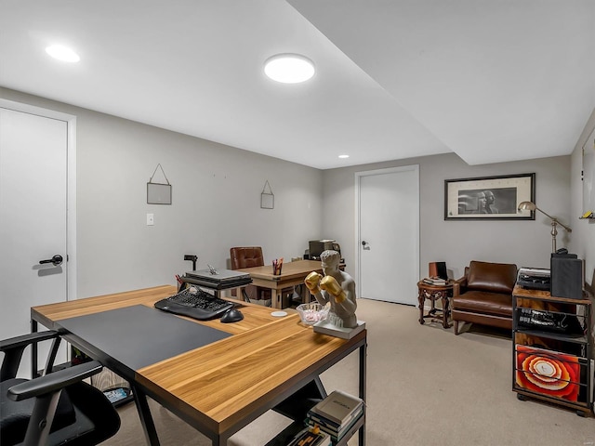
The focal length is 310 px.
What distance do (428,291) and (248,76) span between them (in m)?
3.12

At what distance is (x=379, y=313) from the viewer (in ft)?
14.0

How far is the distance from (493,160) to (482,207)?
623mm

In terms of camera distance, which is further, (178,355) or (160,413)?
(160,413)

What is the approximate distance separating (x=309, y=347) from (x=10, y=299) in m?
2.50

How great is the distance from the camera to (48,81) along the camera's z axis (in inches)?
85.2

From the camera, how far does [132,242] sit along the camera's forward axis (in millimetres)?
2986

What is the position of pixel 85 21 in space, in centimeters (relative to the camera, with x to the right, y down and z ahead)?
(-103, -97, 150)

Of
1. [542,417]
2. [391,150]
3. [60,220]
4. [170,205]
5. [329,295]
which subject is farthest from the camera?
[391,150]

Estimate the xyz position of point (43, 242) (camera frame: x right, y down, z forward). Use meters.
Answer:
(-2.05, 0.15, 2.50)

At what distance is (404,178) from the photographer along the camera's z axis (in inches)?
186

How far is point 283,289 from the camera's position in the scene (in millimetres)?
3422

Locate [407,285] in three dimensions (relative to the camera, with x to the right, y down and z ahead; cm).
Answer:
(167, 95, 470)

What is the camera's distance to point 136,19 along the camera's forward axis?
1.48 metres

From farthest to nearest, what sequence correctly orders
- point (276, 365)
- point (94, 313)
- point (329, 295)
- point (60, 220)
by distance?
point (60, 220) > point (94, 313) > point (329, 295) > point (276, 365)

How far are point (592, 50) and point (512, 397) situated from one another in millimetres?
2168

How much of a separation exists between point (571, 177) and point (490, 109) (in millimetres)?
2281

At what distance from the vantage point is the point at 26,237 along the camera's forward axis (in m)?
2.42

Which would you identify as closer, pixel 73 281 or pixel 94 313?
pixel 94 313

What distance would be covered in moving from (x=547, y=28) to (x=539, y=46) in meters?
0.15

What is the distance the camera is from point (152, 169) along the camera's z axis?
3.16m

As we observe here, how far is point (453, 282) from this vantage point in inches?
148

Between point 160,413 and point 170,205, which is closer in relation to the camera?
point 160,413
